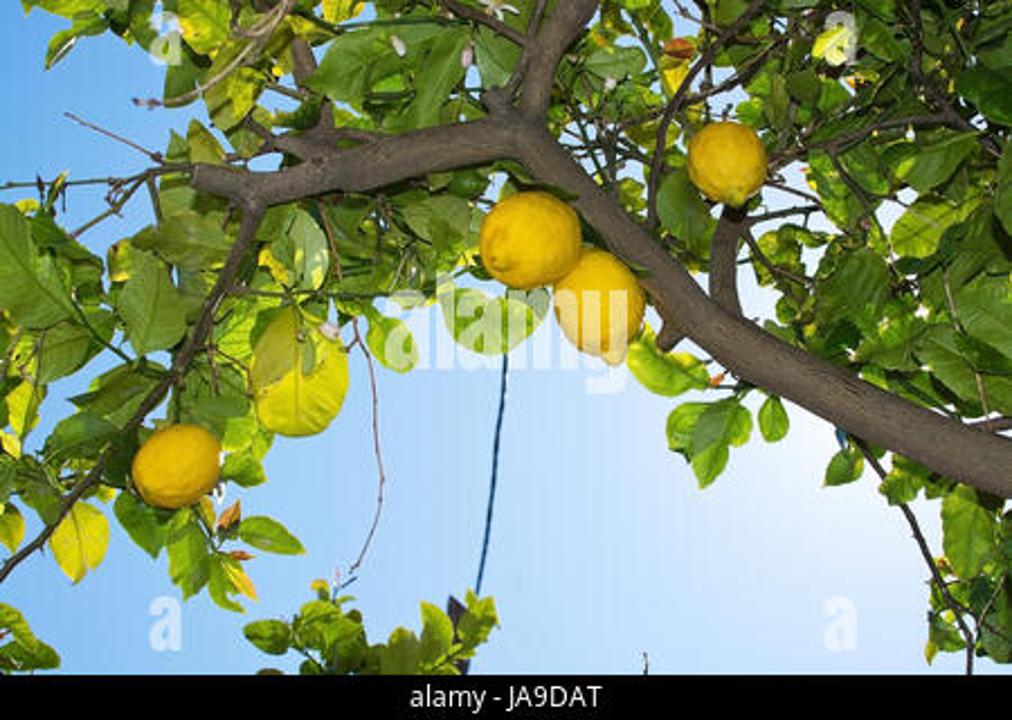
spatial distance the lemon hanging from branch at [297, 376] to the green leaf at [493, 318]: 16 cm
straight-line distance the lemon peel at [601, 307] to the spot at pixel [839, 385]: 18 cm
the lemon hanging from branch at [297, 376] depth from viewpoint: 109 cm
